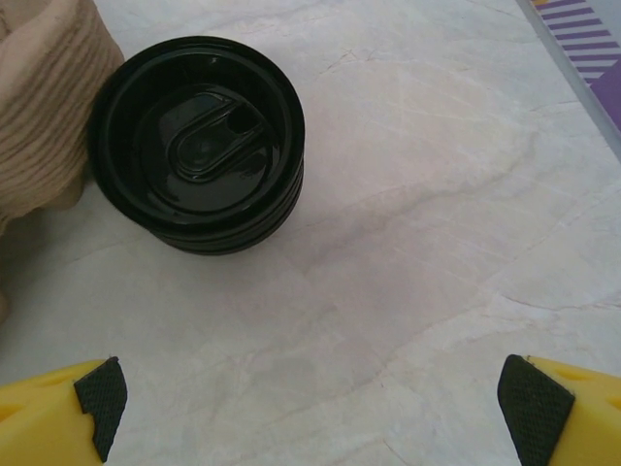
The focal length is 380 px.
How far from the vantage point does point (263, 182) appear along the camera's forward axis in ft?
0.567

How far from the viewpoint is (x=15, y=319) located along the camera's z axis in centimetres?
18.2

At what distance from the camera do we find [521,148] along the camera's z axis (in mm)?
235

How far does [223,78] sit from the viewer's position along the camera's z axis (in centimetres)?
17.3

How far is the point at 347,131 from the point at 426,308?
0.113 m

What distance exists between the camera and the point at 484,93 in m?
0.249

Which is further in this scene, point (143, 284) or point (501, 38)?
point (501, 38)

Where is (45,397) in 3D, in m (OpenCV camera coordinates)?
(-0.049, 0.030, 0.070)

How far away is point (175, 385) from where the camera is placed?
0.176 m

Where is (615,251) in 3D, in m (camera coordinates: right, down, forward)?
(0.176, 0.010, 0.214)

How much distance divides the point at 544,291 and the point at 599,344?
0.036m

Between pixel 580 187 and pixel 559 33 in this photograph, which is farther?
pixel 559 33

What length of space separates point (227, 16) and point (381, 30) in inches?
4.21

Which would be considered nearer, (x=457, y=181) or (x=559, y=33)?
(x=457, y=181)

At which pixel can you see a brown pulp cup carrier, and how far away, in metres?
[44,107], 0.136 metres

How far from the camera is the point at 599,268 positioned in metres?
0.210

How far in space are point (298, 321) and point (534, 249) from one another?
5.43 inches

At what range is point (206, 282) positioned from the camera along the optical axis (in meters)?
0.194
